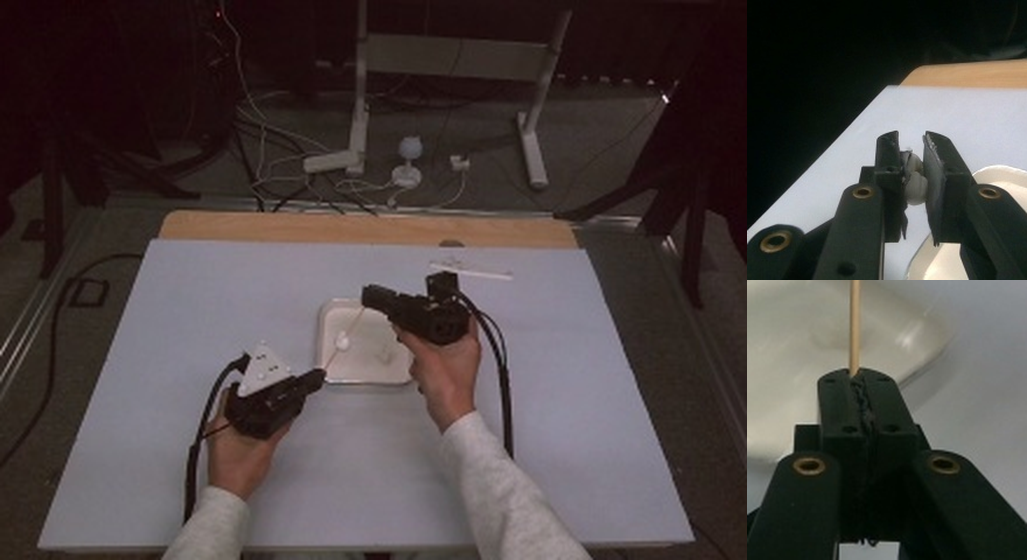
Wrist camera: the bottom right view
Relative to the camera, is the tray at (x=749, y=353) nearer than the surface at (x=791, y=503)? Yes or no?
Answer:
no
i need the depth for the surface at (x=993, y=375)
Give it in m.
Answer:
The range from the camera to the surface at (x=993, y=375) is 0.243m.
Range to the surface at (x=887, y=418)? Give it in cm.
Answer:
The camera sees the surface at (x=887, y=418) at a depth of 8.6cm.
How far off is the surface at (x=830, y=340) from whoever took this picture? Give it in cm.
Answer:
In this image, the depth of the surface at (x=830, y=340) is roughly 23.0cm.
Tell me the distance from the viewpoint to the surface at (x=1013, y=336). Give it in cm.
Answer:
Seen from the camera, the surface at (x=1013, y=336) lies at a depth of 27.2cm.
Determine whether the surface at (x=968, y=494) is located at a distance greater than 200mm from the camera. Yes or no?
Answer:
no
